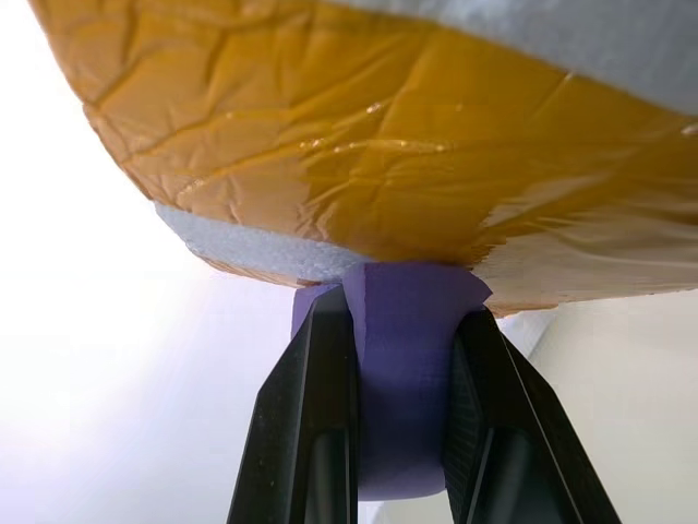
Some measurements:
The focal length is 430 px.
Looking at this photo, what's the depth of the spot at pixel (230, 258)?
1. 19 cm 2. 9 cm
2
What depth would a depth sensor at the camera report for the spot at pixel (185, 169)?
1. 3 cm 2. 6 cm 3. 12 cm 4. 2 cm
2
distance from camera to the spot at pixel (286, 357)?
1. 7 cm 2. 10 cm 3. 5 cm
1
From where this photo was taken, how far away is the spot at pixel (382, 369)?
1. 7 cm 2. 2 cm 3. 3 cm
1
